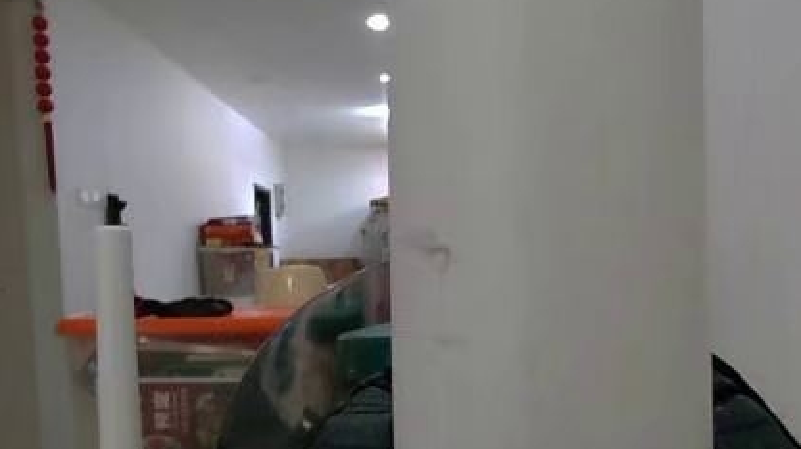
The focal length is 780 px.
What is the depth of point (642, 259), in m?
0.06
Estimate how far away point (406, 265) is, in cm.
6.7
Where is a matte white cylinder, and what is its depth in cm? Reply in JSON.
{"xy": [548, 108], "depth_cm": 6.1}
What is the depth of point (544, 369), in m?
0.06
